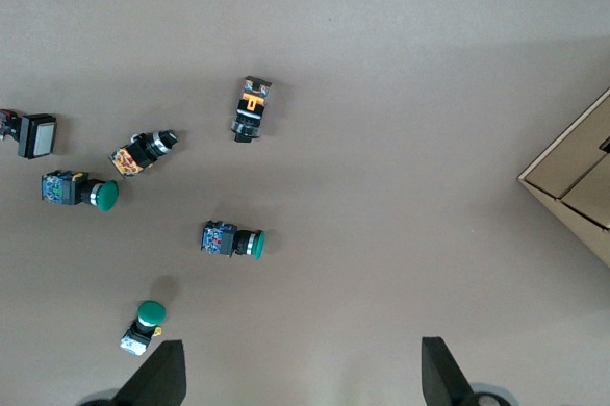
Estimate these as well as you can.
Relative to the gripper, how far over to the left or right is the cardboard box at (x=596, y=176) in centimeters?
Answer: right 29.7 cm
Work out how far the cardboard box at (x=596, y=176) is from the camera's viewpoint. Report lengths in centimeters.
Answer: around 42.5 cm
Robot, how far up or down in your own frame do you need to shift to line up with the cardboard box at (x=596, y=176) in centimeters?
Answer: up 5.2 cm
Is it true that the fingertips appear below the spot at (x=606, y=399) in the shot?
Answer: no
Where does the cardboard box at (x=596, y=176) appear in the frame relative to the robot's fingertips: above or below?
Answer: above
